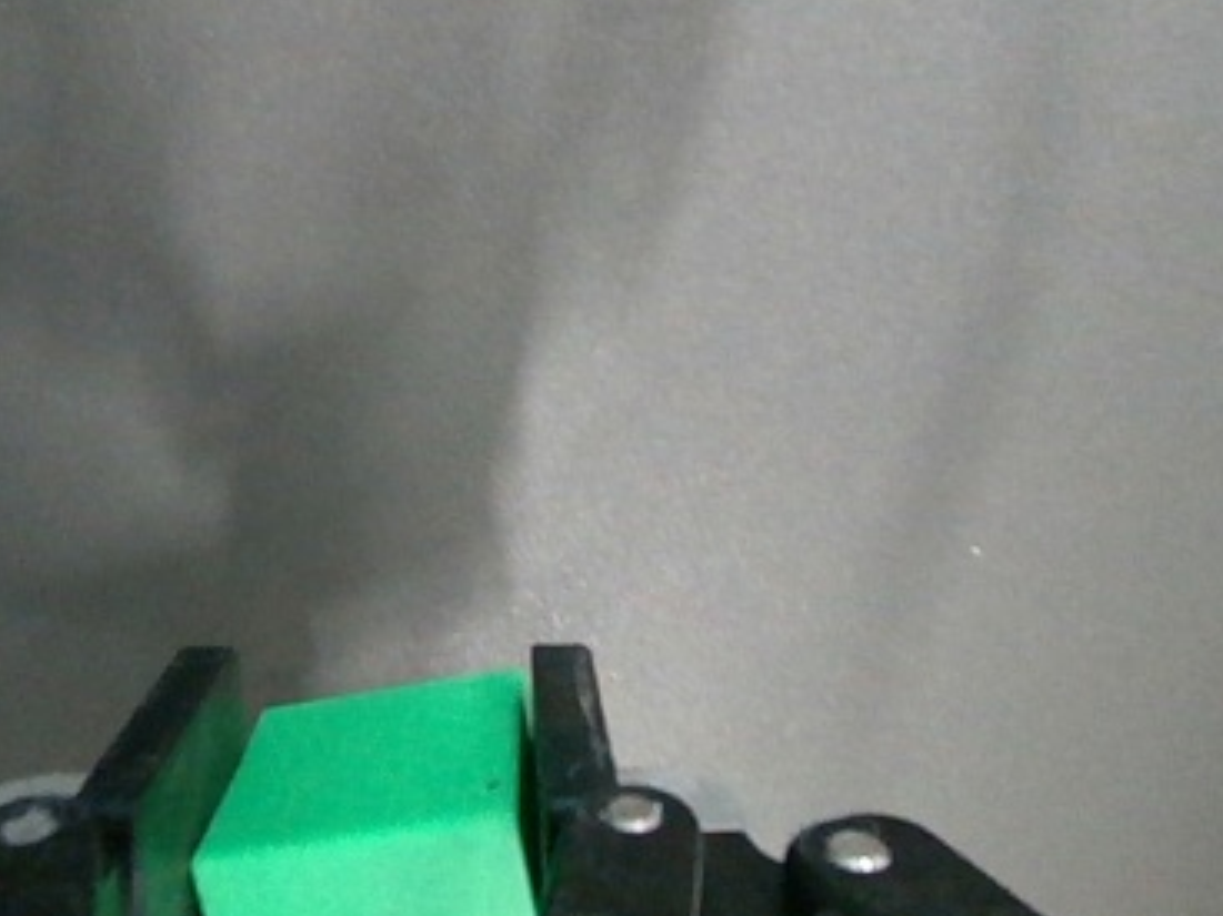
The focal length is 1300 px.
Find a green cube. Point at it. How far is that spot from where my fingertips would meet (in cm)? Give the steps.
Where the fingertips would meet: pixel (382, 775), depth ≈ 16.4 cm
Green cube: pixel (361, 864), depth ≈ 13.1 cm
Forward = object depth − fingertip depth = 13.1 − 16.4 = -3.3 cm
Right of the fingertips ≈ 0.0 cm
Down from the fingertips ≈ -0.3 cm
Distance = √(forward² + right² + down²) = √((-3.3)² + 0.0² + (-0.3)²) = 3.3 cm
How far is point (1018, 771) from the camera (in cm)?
21.1
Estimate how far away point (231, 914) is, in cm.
13.2
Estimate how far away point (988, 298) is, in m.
0.189
